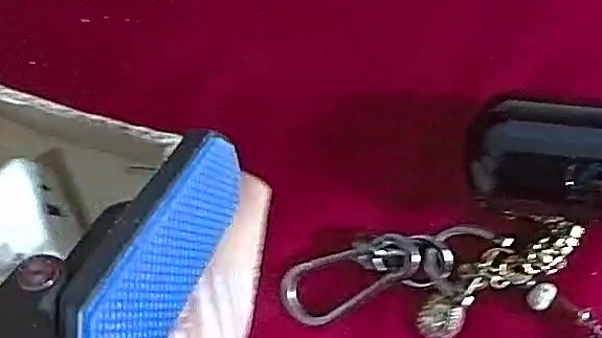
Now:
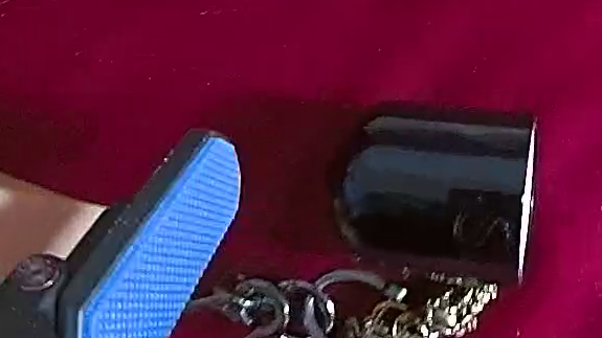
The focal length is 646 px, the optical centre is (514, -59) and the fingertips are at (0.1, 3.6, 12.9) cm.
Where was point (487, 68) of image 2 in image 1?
[570, 70]
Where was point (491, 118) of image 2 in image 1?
[589, 102]
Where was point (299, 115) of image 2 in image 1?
[420, 104]
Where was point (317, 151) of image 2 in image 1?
[443, 130]
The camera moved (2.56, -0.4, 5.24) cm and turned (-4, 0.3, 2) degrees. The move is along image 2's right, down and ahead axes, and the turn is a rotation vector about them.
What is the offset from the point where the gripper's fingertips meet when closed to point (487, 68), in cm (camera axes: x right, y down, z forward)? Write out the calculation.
Same point in image 1: (570, 70)
Lens distortion: small
With the camera's turn undone = (570, 70) rotated by (4, -0.3, -2) degrees = (570, 22)
Shift in x = 570 - 487 = 83 px
Pixels from centre = 570 - 514 = 56 px
Depth = (focal length * move right - pixels from centre * move ahead) / shift = (646 * 2.56 - 56 * 5.24) / 83 = (1653.76 - 293.44) / 83 = 1360.32 / 83 = 16.4 cm
Right of the camera = (x - centre x) * depth / focal length = (487 - 514) * 16.4 / 646 = -0.7 cm
Down from the camera = (y - centre y) * depth / focal length = (68 - (-59)) * 16.4 / 646 = 3.2 cm
Offset = (right, down, depth) - fingertips = (-0.7, 3.2, 16.4) - (0.1, 3.6, 12.9) = (-0.8, -0.4, 3.5) cm
Would the fingertips close on that exact spot? no
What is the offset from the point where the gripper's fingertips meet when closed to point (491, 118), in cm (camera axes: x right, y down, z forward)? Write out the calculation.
Same point in image 1: (589, 102)
Lens distortion: small
With the camera's turn undone = (589, 102) rotated by (4, -0.3, -2) degrees = (589, 52)
Shift in x = 589 - 491 = 98 px
Pixels from centre = 589 - 514 = 75 px
Depth = (focal length * move right - pixels from centre * move ahead) / shift = (646 * 2.56 - 75 * 5.24) / 98 = (1653.76 - 393) / 98 = 1260.76 / 98 = 12.9 cm
Right of the camera = (x - centre x) * depth / focal length = (491 - 514) * 12.9 / 646 = -0.5 cm
Down from the camera = (y - centre y) * depth / focal length = (118 - (-59)) * 12.9 / 646 = 3.5 cm
Offset = (right, down, depth) - fingertips = (-0.5, 3.5, 12.9) - (0.1, 3.6, 12.9) = (-0.6, -0.1, 0.0) cm
Would the fingertips close on that exact spot? yes
